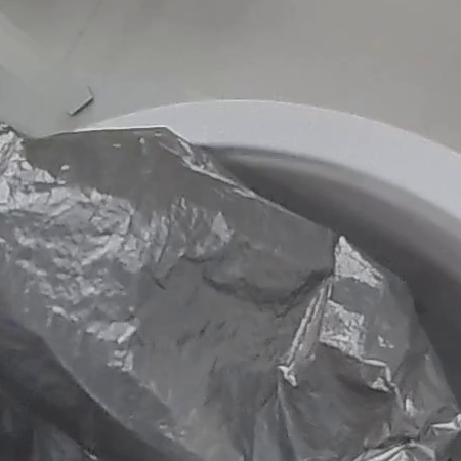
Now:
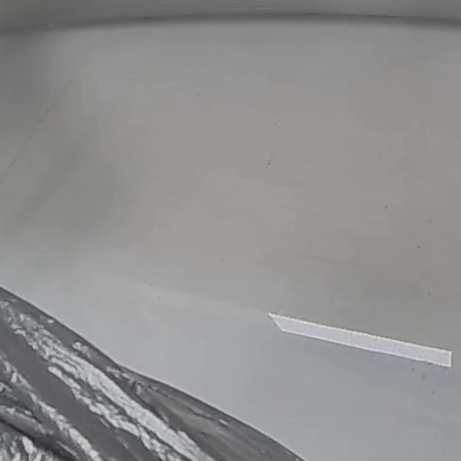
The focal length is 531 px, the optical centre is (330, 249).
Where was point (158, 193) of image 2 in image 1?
out of view
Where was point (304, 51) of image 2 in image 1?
out of view
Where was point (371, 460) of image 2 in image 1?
out of view
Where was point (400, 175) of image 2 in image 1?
out of view
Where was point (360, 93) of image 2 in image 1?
out of view
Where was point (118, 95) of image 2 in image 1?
out of view
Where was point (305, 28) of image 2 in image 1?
out of view
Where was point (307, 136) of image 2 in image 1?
out of view
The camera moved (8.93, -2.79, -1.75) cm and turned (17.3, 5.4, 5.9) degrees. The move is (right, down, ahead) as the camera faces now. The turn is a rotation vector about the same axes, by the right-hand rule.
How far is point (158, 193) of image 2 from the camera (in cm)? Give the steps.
Match in image 1: out of view, so can't triangulate
Depth by eye ≈ 48.1 cm
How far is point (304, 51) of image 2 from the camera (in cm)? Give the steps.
Match in image 1: out of view, so can't triangulate
Depth by eye ≈ 54.3 cm
